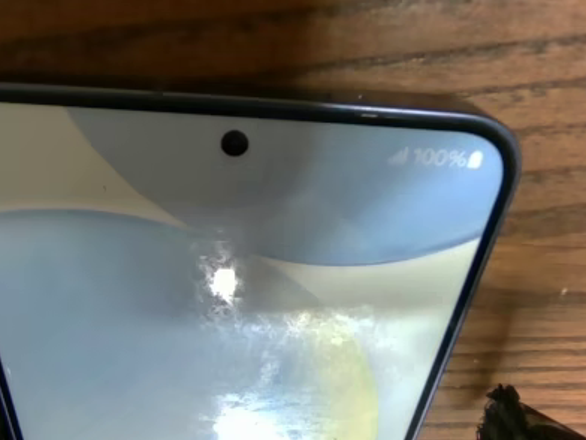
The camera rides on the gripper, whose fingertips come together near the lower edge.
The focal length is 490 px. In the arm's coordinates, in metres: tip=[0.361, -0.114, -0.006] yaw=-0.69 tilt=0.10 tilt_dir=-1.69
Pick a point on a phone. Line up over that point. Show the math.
Phone: at (223, 247)
Where the gripper would land: (255, 421)
Offset right in the picture ≈ -0.005 m
Offset up in the picture ≈ 0.041 m
Picture right, in the arm's axes = (cos(yaw), sin(yaw)) = (cos(-0.69), sin(-0.69)) = (0.771, -0.637)
Picture up, in the arm's axes = (-sin(yaw), cos(yaw)) = (0.637, 0.771)
Move = offset right · picture right + offset up · picture up = -0.005 · (0.771, -0.637) + 0.041 · (0.637, 0.771) = (0.022, 0.035) m
Target = tip + move = (0.361, -0.114) + (0.022, 0.035) = (0.383, -0.079) m
Distance to move = √(0.022² + 0.035²) = 0.041 m
Lined up to begin with (within 0.02 m)? 0.041 ≥ 0.02, so no
